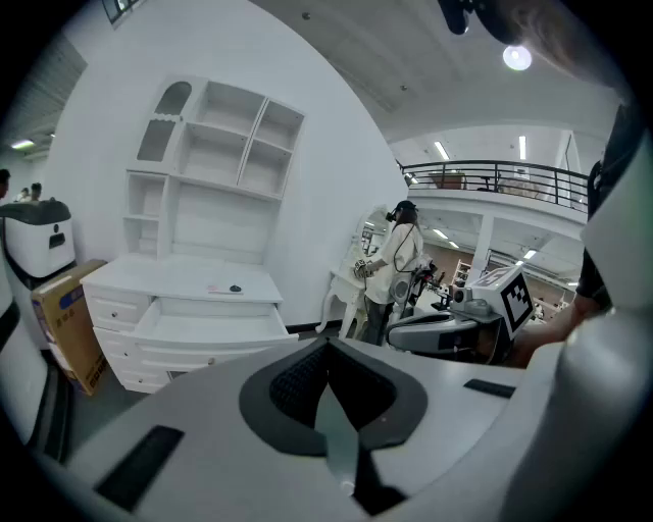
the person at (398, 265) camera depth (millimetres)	1026
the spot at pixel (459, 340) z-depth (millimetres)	125
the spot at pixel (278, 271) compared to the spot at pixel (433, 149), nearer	spot at pixel (278, 271)
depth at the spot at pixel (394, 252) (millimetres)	1023
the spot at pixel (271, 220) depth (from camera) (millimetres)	1106
